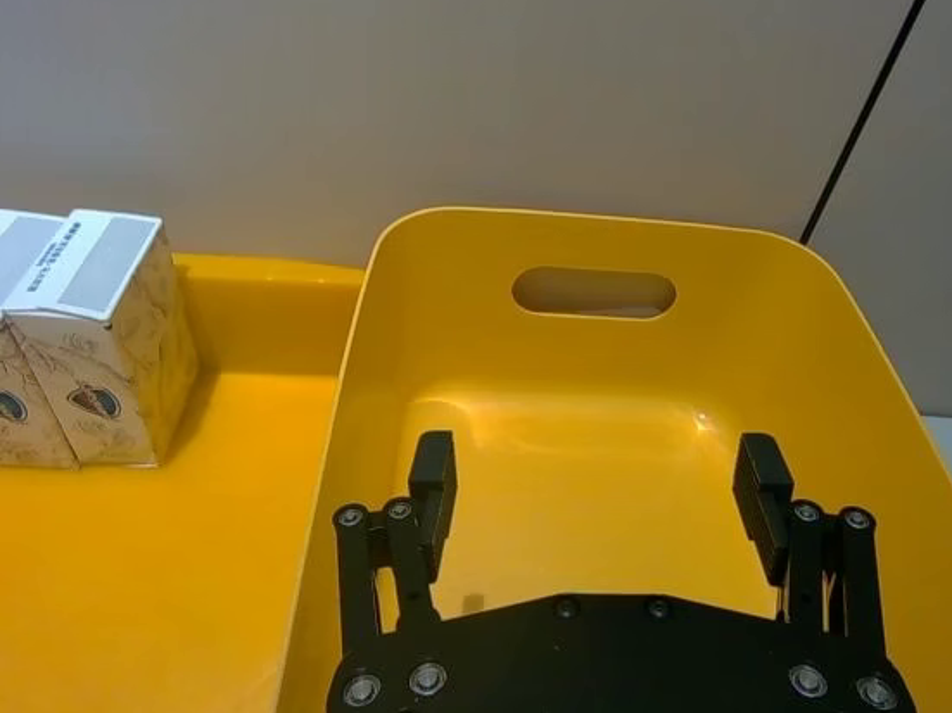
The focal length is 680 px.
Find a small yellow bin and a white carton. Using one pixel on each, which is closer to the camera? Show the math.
Small yellow bin: pixel (596, 422), depth: about 37.4 cm
White carton: pixel (97, 320), depth: about 24.7 cm
Comparison: 24.7 < 37.4
Closer: white carton
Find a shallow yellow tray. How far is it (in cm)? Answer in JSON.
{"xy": [147, 587], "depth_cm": 28.0}
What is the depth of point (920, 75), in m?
0.265
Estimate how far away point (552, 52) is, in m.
0.260
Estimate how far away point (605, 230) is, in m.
0.313
